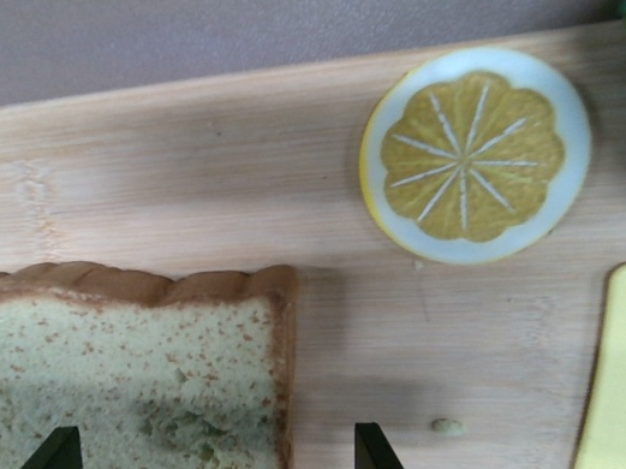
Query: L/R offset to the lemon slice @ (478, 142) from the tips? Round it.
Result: 0.07 m to the right.
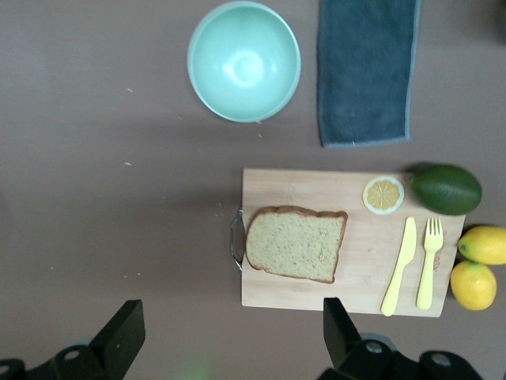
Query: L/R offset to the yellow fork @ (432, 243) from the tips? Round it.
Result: 0.28 m to the right.
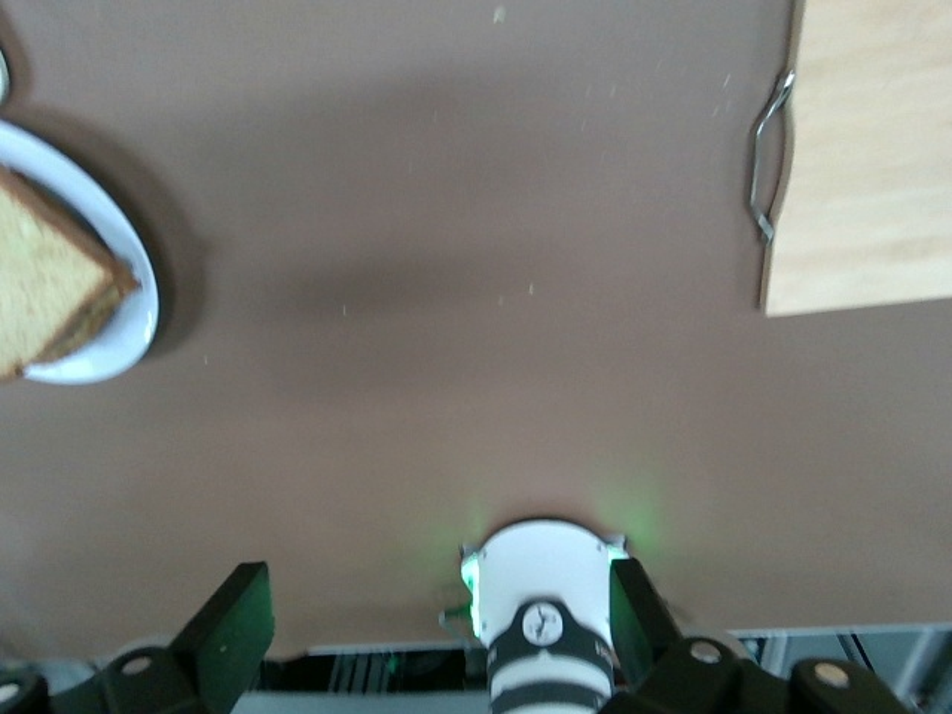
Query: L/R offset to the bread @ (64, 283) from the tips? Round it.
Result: 0.28 m to the left.
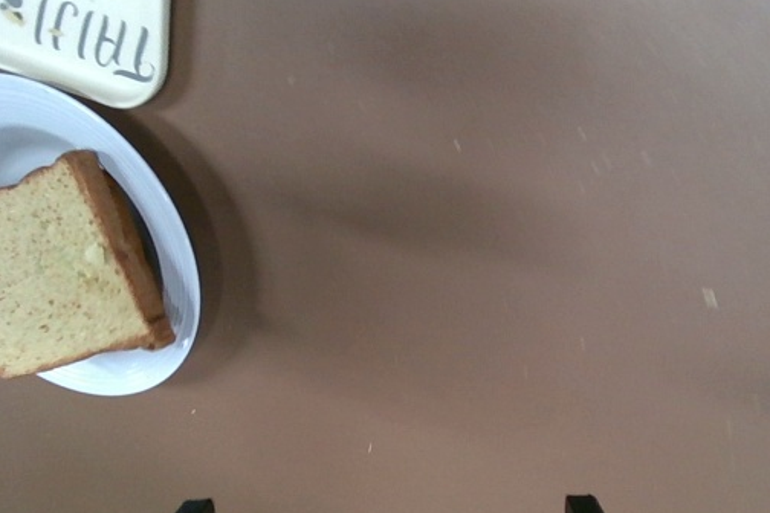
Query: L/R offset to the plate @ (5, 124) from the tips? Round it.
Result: 0.25 m to the left.
